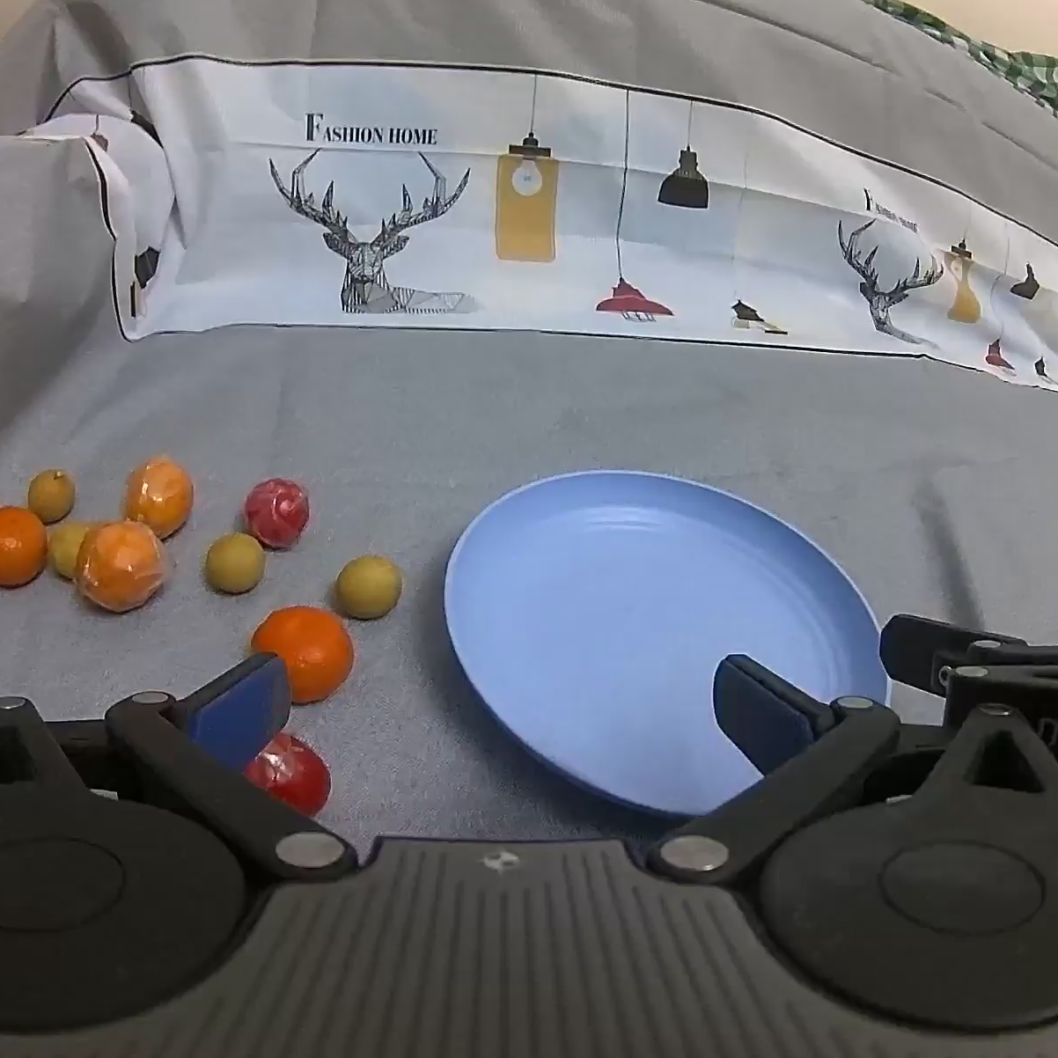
the orange fruit at (307, 638) vs the blue plate at (596, 598) nearer:
the orange fruit
lens-to-yellow fruit at (371, 583) distance:
27.1 centimeters
the yellow fruit at (371, 583)_width:
2.9 centimeters
